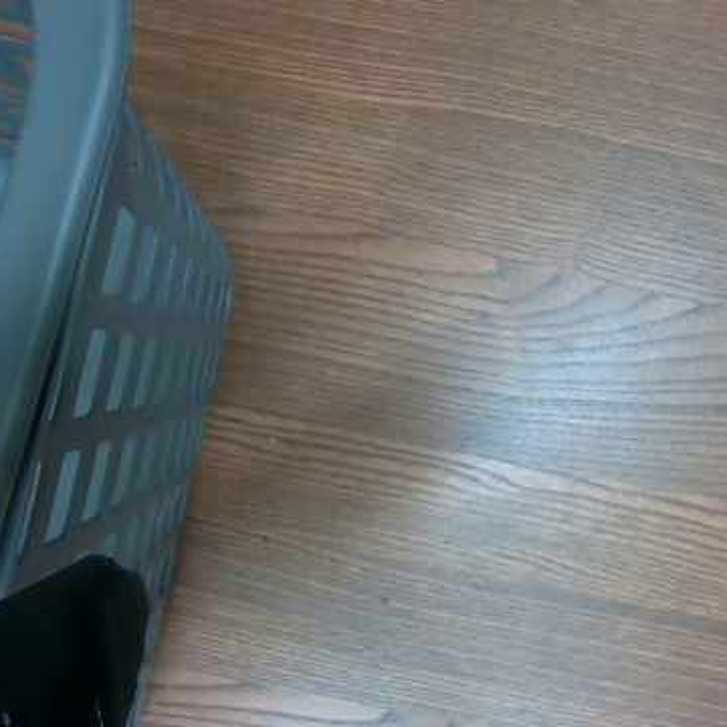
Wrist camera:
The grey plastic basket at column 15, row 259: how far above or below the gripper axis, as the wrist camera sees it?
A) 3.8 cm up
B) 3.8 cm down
A)

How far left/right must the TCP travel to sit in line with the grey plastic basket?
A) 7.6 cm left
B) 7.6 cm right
A)

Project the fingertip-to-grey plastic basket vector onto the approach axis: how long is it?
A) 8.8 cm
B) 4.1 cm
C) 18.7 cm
B)

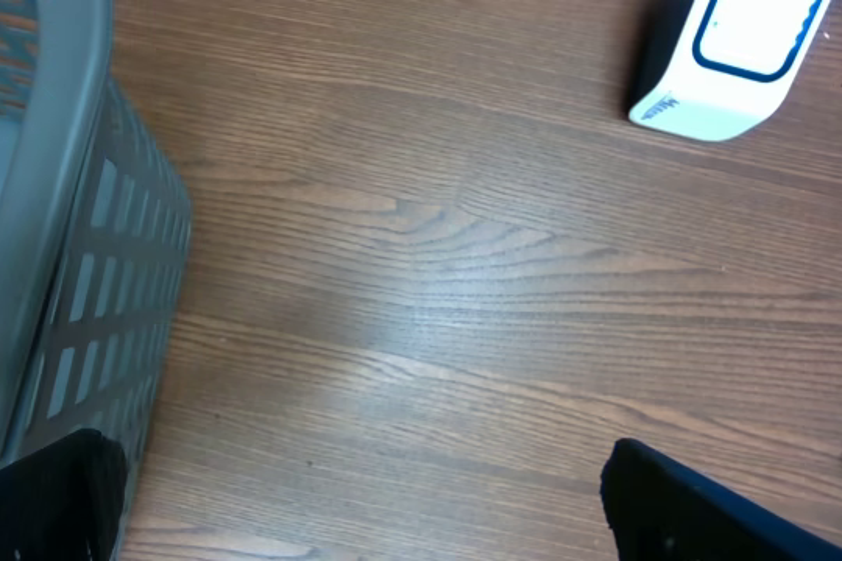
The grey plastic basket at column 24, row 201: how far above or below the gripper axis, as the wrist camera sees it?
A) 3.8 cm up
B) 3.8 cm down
A)

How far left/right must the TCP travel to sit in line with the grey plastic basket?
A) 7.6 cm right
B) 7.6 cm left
B)

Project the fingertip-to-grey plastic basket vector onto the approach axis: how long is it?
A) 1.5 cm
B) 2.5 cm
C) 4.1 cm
C)

